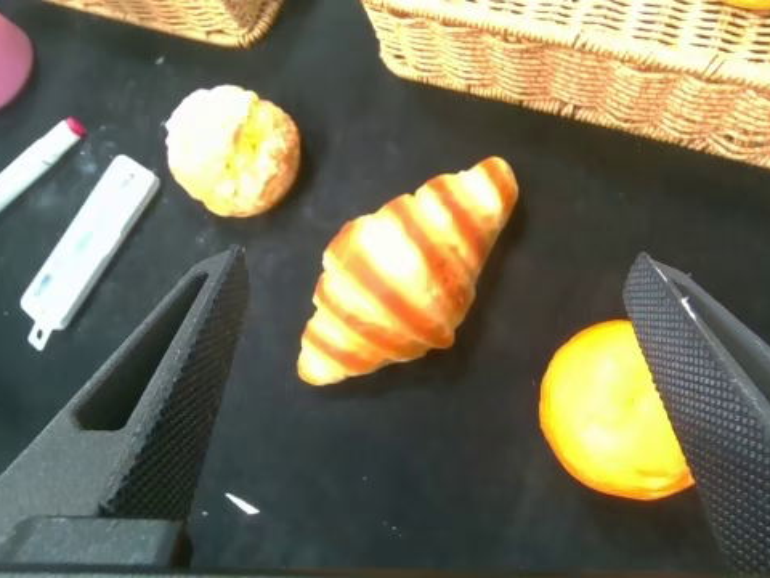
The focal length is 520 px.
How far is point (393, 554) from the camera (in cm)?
26.4
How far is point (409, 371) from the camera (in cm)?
28.3
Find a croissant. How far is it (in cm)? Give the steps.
Location: (401, 275)
Edge pixels: (332, 239), (473, 301)
Size in the image = √((473 − 332)² + (301 − 239)²) = 154 px
Actual size ≈ 8.0 cm
Depth = focal length × actual size / size in the image = 520 × 8.0 / 154 = 27.0 cm
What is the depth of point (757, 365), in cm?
9.0
